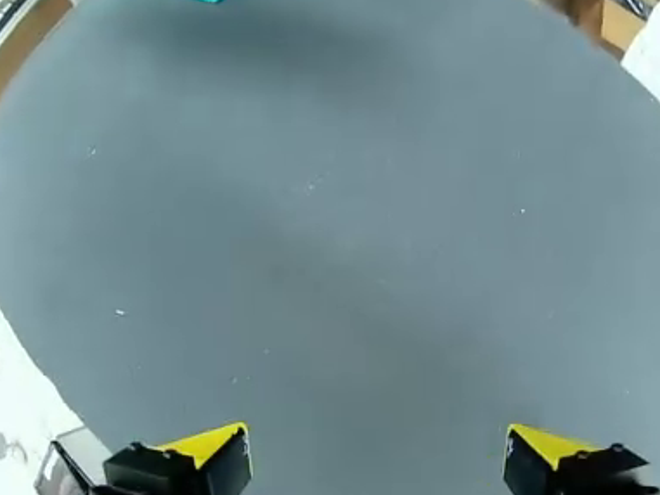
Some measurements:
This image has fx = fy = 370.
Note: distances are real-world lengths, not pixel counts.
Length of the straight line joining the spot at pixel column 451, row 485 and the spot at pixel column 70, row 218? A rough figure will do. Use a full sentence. Taking depth into account, the spot at pixel column 451, row 485 and the spot at pixel column 70, row 218 are 18 inches apart.
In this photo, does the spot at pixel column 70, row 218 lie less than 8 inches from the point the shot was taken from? no
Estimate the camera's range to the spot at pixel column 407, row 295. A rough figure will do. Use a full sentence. The spot at pixel column 407, row 295 appears at a camera distance of 11 inches.
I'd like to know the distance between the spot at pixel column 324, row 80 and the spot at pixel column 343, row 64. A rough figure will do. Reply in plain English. Straight-line distance, the spot at pixel column 324, row 80 to the spot at pixel column 343, row 64: 1 inch.
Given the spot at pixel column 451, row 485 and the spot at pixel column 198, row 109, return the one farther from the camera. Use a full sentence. Depth comparison of the spot at pixel column 451, row 485 and the spot at pixel column 198, row 109: the farther is the spot at pixel column 198, row 109.
